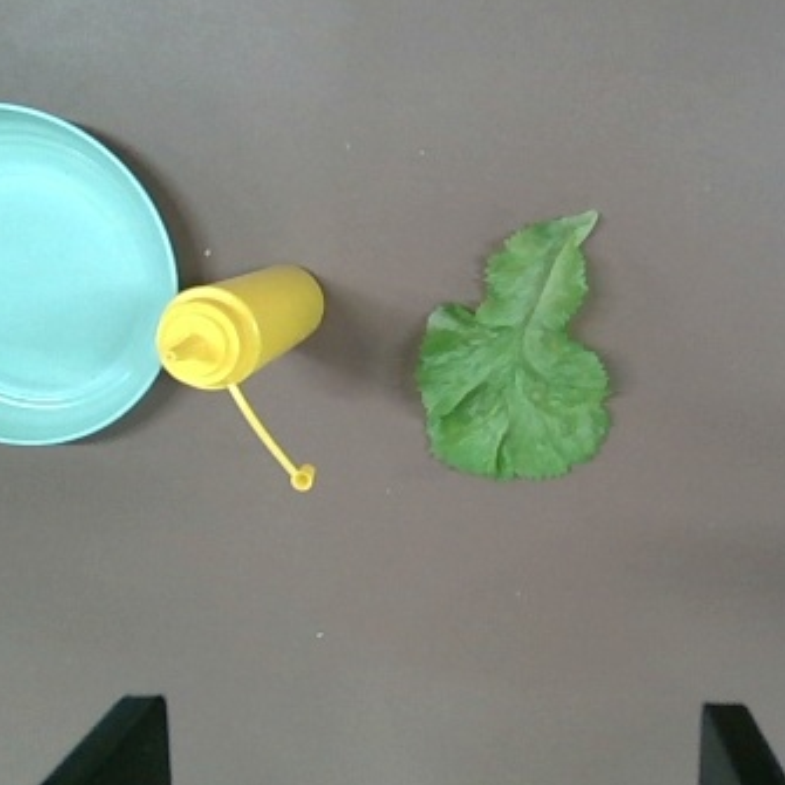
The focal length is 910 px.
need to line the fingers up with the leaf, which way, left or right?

right

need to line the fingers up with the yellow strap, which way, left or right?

left

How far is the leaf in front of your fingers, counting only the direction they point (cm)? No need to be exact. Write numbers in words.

thirty-nine centimetres

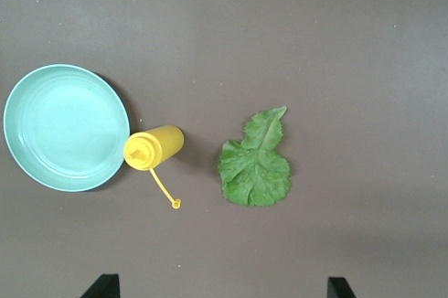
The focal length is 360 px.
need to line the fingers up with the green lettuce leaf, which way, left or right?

right

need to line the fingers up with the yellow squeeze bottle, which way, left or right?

left

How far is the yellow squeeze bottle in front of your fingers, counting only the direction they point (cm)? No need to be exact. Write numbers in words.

twenty-six centimetres

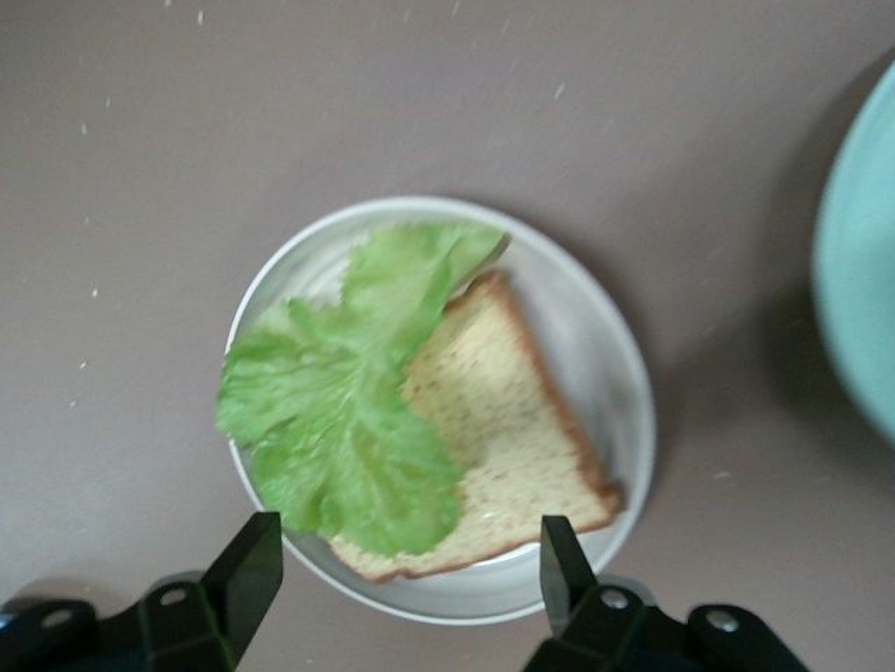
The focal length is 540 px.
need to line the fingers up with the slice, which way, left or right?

right

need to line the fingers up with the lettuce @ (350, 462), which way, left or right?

left

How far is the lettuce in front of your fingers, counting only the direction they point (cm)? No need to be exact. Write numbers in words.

seven centimetres

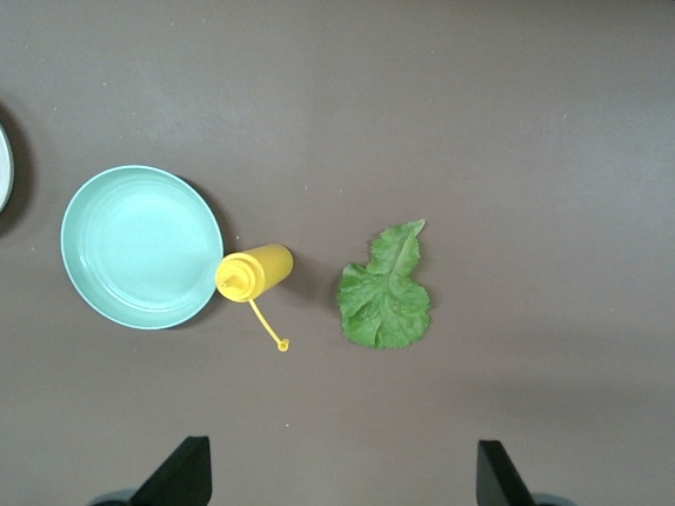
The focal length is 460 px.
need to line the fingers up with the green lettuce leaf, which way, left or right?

right

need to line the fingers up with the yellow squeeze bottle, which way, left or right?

left

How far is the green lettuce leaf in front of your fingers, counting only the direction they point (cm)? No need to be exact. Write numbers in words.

forty centimetres

